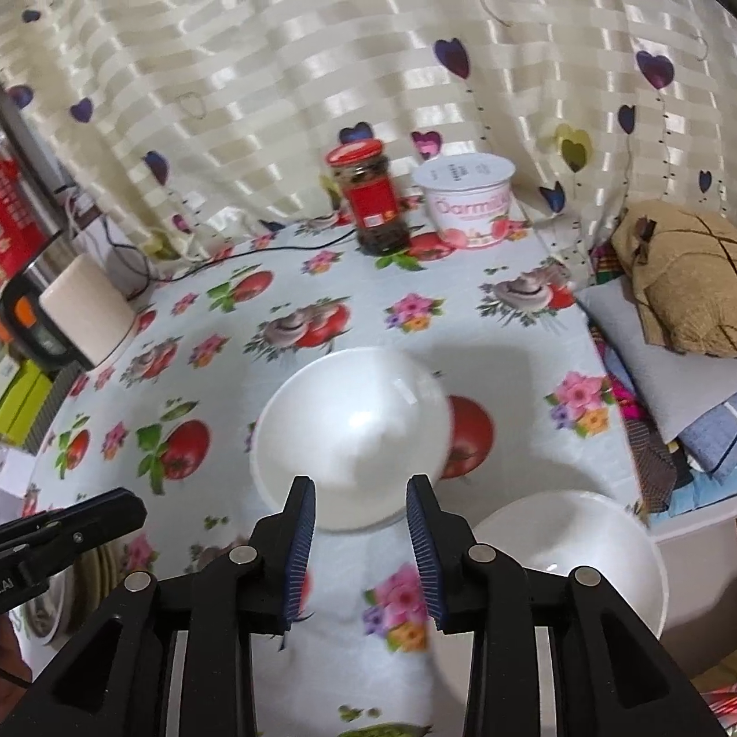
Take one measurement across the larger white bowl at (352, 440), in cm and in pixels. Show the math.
True span ≈ 11.0 cm
Opposite edges: (275, 508), (428, 370)
Span in pixels = √((428 - 275)² + (508 - 370)²) = 206 px
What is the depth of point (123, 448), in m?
0.357
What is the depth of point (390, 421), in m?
0.215
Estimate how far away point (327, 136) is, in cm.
38.3
